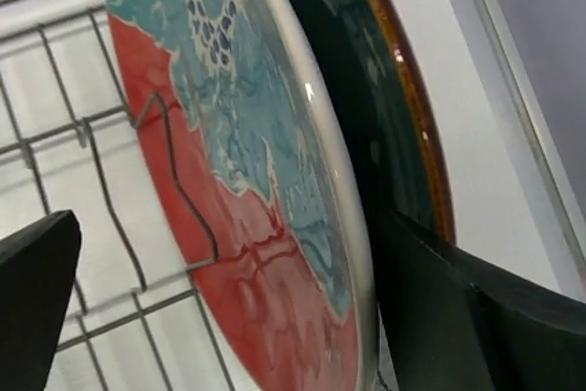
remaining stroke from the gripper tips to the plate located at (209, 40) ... 7 centimeters
